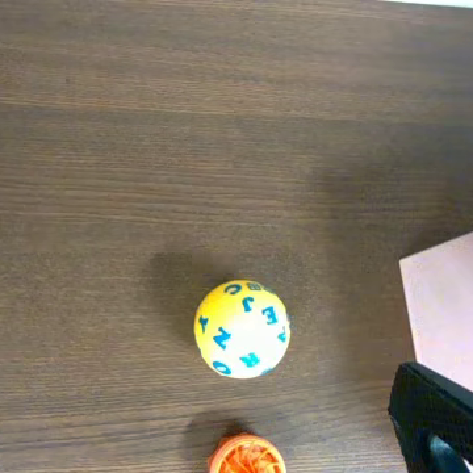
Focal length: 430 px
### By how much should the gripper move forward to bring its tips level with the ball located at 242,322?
Moving straight along its axis, the tool tip reaches the level of the ball located at 242,322 after 14.9 centimeters.

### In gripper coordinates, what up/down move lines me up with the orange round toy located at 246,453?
In the end effector's frame, the vertical correction needed to align with the orange round toy located at 246,453 is 18.6 centimeters down.

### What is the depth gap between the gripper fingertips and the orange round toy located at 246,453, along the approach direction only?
Projected onto the approach axis, the distance from the fingertips to the orange round toy located at 246,453 comes to 12.3 centimeters.

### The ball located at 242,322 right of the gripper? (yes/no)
yes

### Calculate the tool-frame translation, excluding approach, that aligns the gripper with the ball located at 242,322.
To line the gripper up with the ball located at 242,322 in its own frame, it should move 3.1 centimeters right and 9.5 centimeters down.

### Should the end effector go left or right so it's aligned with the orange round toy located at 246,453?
To reach the orange round toy located at 246,453, the hand has to go right.

